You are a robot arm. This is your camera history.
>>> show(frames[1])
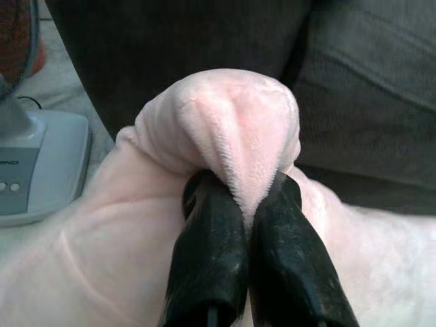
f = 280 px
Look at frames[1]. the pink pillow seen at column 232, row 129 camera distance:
73 millimetres
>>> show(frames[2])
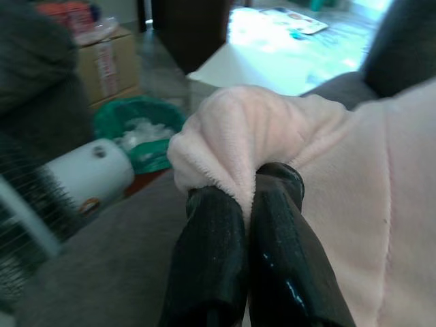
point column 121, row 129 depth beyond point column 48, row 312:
679 millimetres
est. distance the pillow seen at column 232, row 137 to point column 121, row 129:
860 millimetres
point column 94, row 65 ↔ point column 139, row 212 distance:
743 millimetres
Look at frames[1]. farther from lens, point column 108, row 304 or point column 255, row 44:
Point column 255, row 44
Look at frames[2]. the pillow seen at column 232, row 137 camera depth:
81 millimetres
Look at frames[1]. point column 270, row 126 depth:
77 millimetres
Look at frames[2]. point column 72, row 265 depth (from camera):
217 millimetres
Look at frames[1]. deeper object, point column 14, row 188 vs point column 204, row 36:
Point column 14, row 188
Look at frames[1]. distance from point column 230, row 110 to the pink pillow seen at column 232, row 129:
7 millimetres
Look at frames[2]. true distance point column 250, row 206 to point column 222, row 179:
10 millimetres
